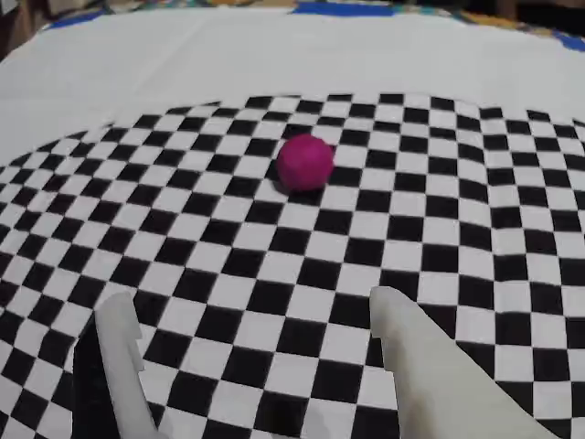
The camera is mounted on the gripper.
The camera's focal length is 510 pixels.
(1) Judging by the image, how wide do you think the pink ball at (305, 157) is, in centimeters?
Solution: Maybe 3.2cm.
